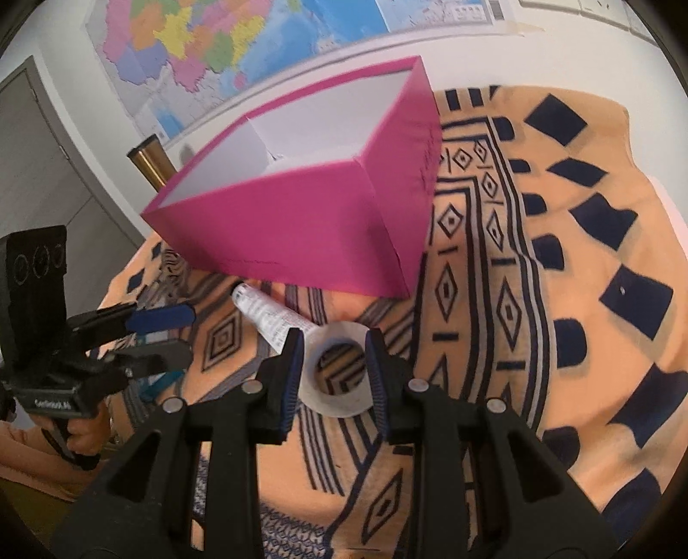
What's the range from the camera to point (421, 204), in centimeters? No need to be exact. 18 centimeters
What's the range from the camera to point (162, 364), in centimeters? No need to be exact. 12 centimeters
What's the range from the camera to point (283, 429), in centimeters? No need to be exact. 7 centimeters
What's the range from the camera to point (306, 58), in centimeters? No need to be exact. 30 centimeters
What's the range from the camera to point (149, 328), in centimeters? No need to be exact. 16 centimeters
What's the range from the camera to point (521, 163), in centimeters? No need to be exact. 21 centimeters
